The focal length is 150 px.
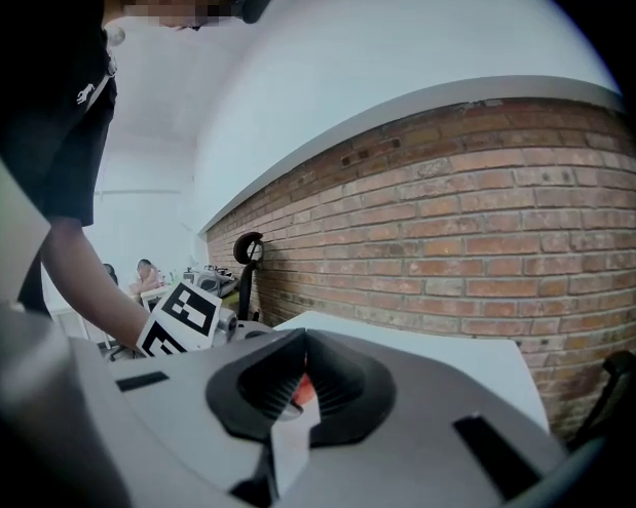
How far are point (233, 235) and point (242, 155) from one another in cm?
70.7

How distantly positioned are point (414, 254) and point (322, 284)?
0.388m

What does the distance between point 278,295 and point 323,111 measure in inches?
35.21

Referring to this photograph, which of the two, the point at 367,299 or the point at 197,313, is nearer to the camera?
the point at 197,313

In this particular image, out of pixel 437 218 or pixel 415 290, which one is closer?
pixel 437 218

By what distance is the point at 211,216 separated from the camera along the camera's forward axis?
1237mm

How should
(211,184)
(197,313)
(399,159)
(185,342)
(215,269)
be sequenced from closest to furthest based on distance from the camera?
(185,342), (197,313), (399,159), (215,269), (211,184)

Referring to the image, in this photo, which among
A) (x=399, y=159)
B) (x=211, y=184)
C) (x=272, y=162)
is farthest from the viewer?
(x=211, y=184)

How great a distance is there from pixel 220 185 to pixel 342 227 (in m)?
1.059

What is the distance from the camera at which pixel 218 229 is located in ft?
5.058

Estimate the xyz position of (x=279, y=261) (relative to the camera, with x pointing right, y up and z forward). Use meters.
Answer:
(-0.211, -0.040, 0.848)

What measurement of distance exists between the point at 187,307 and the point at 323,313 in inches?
24.21

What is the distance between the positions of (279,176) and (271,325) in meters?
0.926

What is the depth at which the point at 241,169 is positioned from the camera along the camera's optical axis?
2.564 ft

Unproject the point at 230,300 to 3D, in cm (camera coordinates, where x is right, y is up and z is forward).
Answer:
(-64.3, -34.1, 103.0)

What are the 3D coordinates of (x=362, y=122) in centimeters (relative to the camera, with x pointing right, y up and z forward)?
(13.6, 40.1, 38.3)

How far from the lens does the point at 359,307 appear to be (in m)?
0.561

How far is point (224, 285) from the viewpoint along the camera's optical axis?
1.017 meters

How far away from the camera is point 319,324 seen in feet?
1.906

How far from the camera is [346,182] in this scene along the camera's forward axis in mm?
547

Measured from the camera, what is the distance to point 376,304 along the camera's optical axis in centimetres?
51.6

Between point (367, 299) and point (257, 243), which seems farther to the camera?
point (257, 243)

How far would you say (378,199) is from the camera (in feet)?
1.577
